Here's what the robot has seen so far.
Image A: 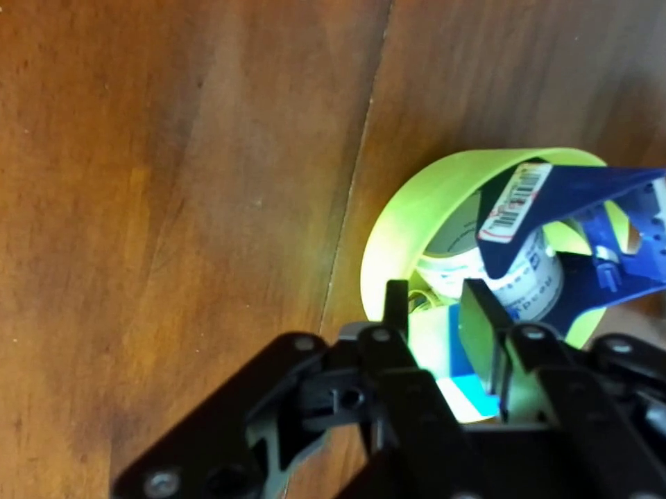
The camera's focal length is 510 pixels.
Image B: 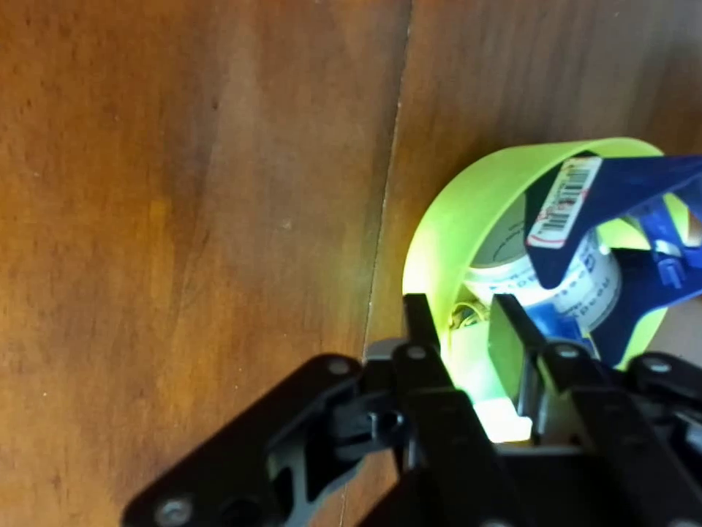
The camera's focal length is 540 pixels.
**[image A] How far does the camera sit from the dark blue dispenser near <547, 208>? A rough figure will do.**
The range from the camera to the dark blue dispenser near <547, 208> is 17cm.

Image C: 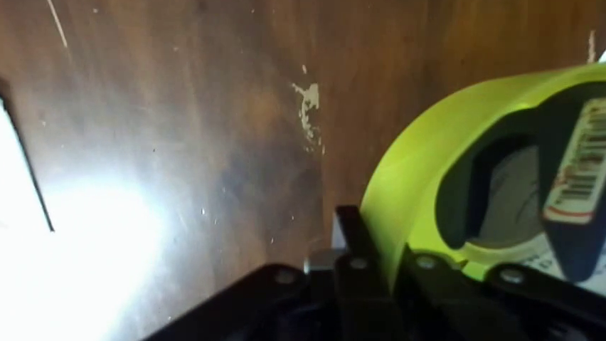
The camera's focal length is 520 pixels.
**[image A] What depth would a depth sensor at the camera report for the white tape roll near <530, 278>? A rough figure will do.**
Seen from the camera, the white tape roll near <530, 278> lies at a depth of 19cm.

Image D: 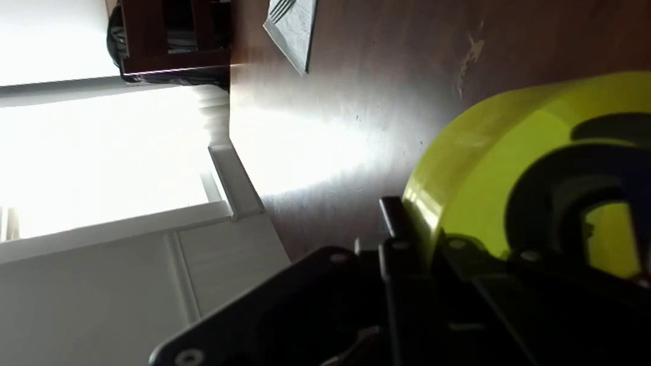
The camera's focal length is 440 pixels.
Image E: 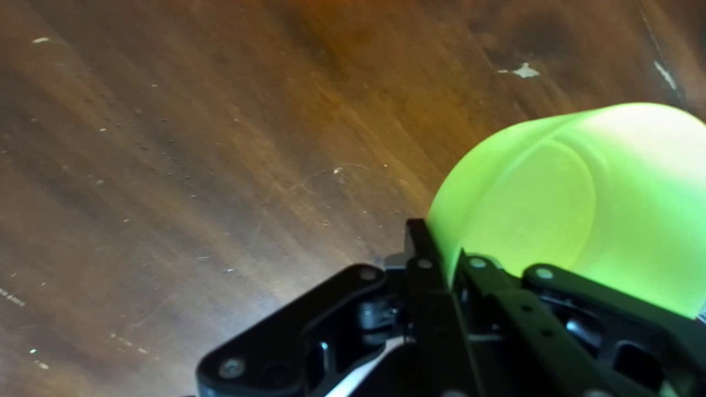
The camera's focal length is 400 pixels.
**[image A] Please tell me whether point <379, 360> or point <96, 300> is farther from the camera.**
Comparing point <96, 300> and point <379, 360>, the more distant object is point <96, 300>.

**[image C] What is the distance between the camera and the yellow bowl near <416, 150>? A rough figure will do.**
The distance between the lens and the yellow bowl near <416, 150> is 15cm.

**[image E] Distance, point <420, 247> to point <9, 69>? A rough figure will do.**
In the real scene, point <420, 247> and point <9, 69> are separated by 23cm, point to point.

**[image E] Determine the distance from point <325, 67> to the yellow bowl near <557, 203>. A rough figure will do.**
As the crow flies, point <325, 67> to the yellow bowl near <557, 203> is 14cm.

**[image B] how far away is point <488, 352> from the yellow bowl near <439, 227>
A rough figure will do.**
Taking depth into account, the yellow bowl near <439, 227> and point <488, 352> are 5cm apart.

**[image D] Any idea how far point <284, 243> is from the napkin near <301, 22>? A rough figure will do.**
The segment joining point <284, 243> and the napkin near <301, 22> has a length of 42cm.

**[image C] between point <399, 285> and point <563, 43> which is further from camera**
Between point <563, 43> and point <399, 285>, the one that lies farther from the camera is point <563, 43>.

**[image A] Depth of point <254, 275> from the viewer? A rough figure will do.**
Measured from the camera, point <254, 275> is 19cm away.

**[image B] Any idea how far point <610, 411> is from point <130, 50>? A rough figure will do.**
Measured point to point, point <610, 411> and point <130, 50> are 14cm apart.

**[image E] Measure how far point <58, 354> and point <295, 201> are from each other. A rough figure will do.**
The distance from point <58, 354> to point <295, 201> is 20cm.

